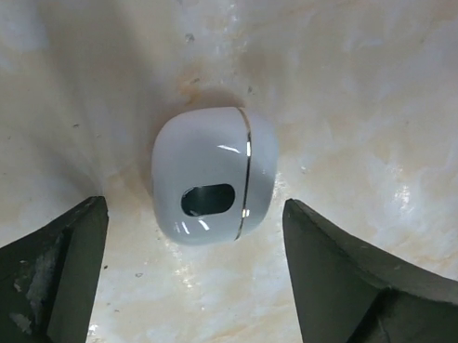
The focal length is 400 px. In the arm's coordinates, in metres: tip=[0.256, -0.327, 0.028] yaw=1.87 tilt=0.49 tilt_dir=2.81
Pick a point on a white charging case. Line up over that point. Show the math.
White charging case: pixel (216, 146)
Where the gripper would land: (192, 210)
Error right in the picture ~ 0.006 m
Error up in the picture ~ 0.029 m
Picture right, in the arm's axes = (cos(yaw), sin(yaw)) = (cos(1.87), sin(1.87)) = (-0.295, 0.956)
Picture up, in the arm's axes = (-sin(yaw), cos(yaw)) = (-0.956, -0.295)
Move = error right * picture right + error up * picture up = 0.006 * (-0.295, 0.956) + 0.029 * (-0.956, -0.295) = (-0.029, -0.003) m
Goal = tip + move = (0.256, -0.327) + (-0.029, -0.003) = (0.227, -0.330) m
Distance to move = sqrt((-0.029)**2 + (-0.003)**2) = 0.029 m
Lined up to begin with (within 0.02 m)? 0.029 >= 0.02, so no
